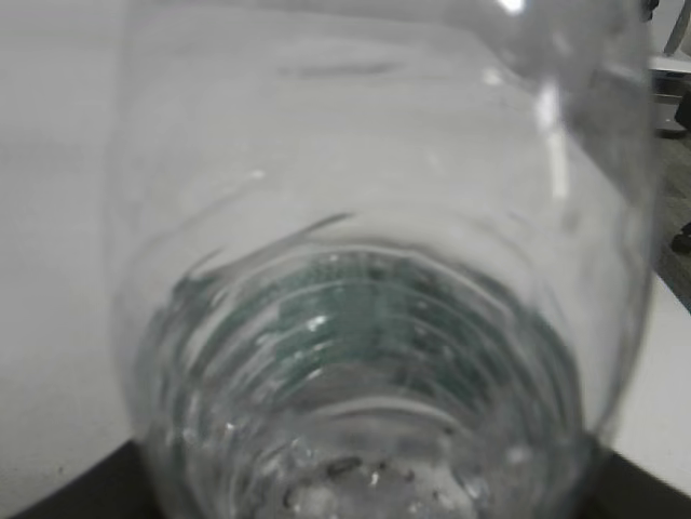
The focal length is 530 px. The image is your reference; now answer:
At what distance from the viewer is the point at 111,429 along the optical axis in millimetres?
162

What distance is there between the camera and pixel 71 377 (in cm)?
17.6

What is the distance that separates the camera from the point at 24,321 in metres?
0.193

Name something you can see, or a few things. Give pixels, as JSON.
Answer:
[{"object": "bottle", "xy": [378, 325]}]

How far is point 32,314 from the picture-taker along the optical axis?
0.196 meters

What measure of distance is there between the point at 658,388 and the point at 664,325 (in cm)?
4.0

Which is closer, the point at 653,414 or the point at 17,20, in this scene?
the point at 653,414

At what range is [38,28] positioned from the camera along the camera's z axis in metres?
0.449

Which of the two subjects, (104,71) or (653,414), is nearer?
(653,414)

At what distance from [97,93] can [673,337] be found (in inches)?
14.15

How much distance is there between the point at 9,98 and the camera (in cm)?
33.8

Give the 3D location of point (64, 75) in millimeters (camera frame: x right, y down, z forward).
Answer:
(-198, -117, 378)

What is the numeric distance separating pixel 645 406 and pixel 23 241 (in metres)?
0.254

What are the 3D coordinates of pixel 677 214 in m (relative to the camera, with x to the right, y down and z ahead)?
(0.846, -0.069, 1.366)

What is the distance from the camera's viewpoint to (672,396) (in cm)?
19.7

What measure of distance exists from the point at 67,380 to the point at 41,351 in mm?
17

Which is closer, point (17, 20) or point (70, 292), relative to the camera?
point (70, 292)

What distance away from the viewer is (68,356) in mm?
183
